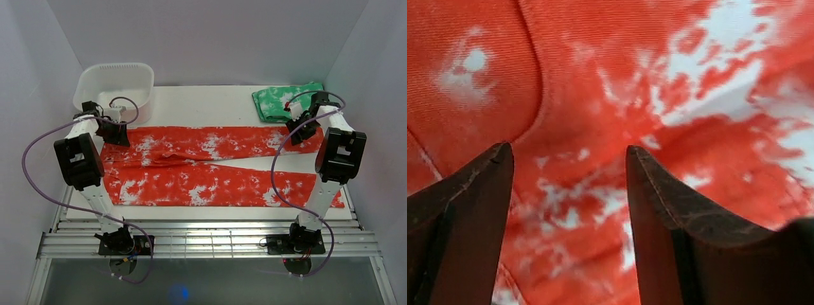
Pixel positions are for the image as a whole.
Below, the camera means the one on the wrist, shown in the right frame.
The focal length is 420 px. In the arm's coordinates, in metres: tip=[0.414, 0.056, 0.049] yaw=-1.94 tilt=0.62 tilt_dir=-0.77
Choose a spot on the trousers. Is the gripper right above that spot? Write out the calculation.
Trousers: pixel (675, 11)
Going straight down, the gripper lands at: (554, 132)
Gap right in the image ≈ 0.050 m
Gap up in the image ≈ 0.047 m
Image right, in the arm's axes = (cos(yaw), sin(yaw)) = (cos(-1.94), sin(-1.94)) = (-0.361, -0.933)
Image up, in the arm's axes = (-sin(yaw), cos(yaw)) = (0.933, -0.361)
Move = gap right × image right + gap up × image up = 0.050 × (-0.361, -0.933) + 0.047 × (0.933, -0.361) = (0.026, -0.064) m
Goal = tip + move = (0.414, 0.056) + (0.026, -0.064) = (0.440, -0.008) m
Length of the move = √(0.026² + (-0.064)²) = 0.069 m
Lined up (within 0.02 m)? 0.069 ≥ 0.02, so no
